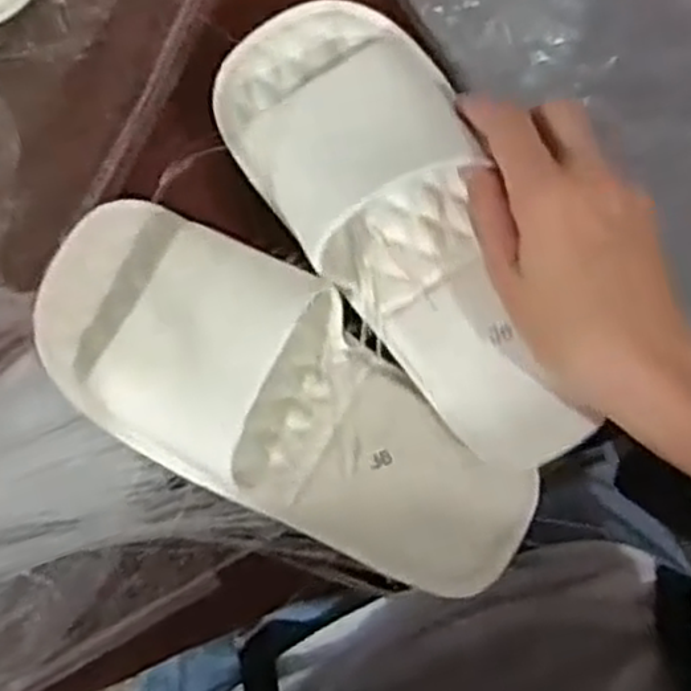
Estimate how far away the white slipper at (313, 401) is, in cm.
41.6
